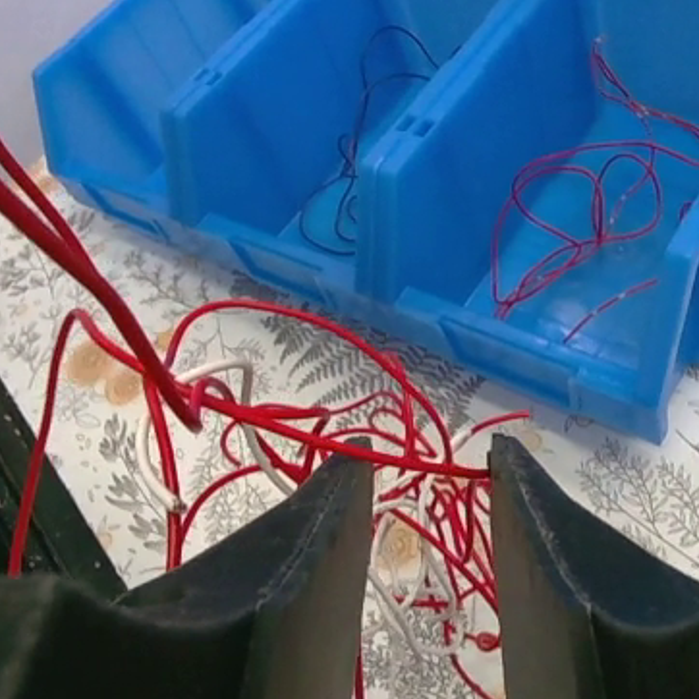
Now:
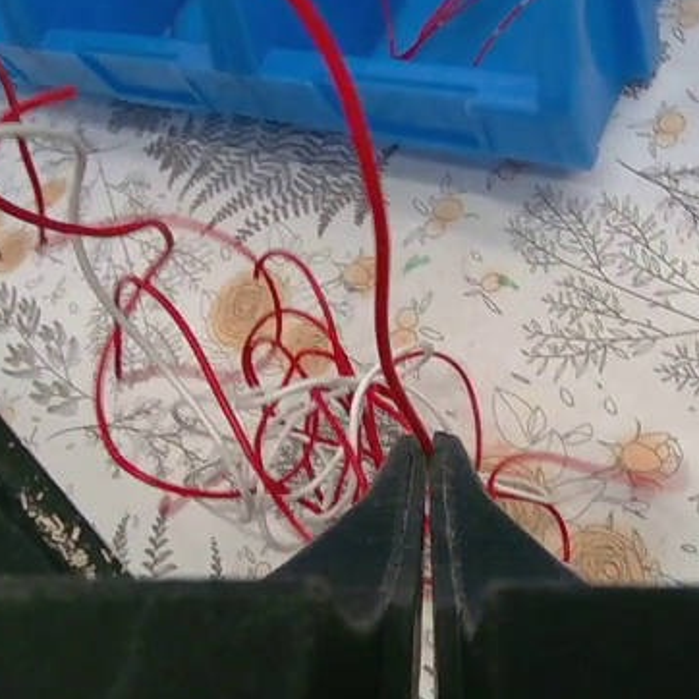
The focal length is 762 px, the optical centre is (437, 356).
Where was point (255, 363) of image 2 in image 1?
hidden
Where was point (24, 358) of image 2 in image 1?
[127, 490]
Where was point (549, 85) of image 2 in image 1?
[642, 387]
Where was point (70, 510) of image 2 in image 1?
hidden
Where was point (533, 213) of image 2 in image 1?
[602, 461]
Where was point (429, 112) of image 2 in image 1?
[533, 372]
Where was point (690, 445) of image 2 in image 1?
out of view
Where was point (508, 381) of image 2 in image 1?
hidden
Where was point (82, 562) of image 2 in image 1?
hidden
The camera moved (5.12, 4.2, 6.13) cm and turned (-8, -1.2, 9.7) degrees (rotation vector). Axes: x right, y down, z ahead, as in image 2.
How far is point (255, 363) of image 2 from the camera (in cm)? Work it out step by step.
In image 1: hidden, so can't triangulate
Depth ≈ 32.2 cm
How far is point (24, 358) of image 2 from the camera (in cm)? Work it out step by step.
In image 1: (127, 490)
Lens distortion: small
Without the rotation = (127, 490) rotated by (8, 1.2, -9.7) degrees = (168, 430)
Parallax in x = 168 - 24 = 144 px
Pixels from centre = 168 - 437 = -269 px
Depth = (focal length * move right - pixels from centre * move ahead) / parallax = (762 * 5.12 - (-269) * 6.13) / 144 = (3901.44 - (-1648.97)) / 144 = 5550.41 / 144 = 38.5 cm
